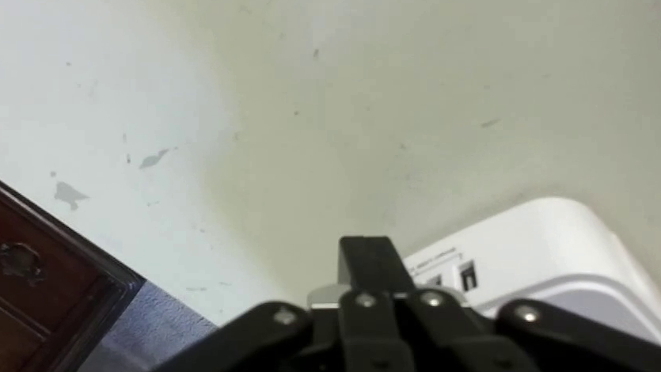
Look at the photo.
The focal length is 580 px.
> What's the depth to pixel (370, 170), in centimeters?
It's about 17.8 centimeters away.
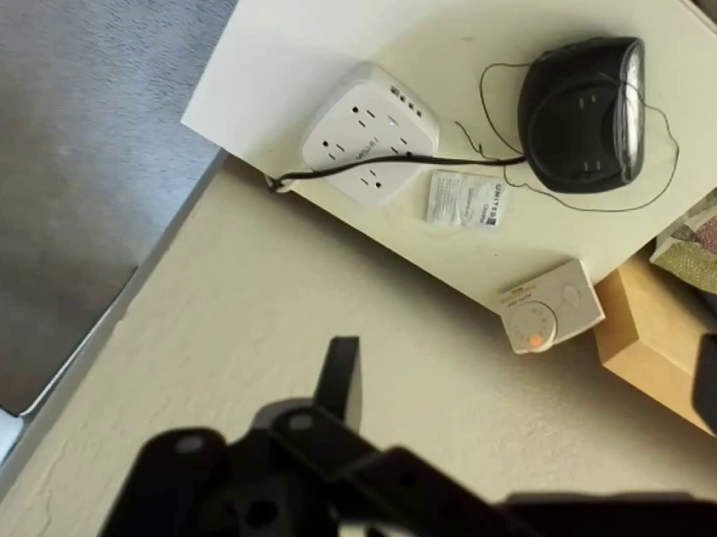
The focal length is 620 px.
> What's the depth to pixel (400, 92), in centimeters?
It's about 55.5 centimeters away.
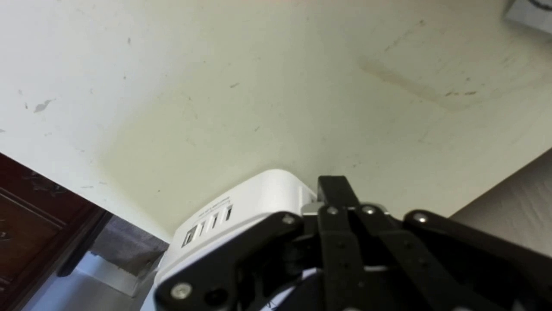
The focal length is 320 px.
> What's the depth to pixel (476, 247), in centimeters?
It's about 10.2 centimeters away.
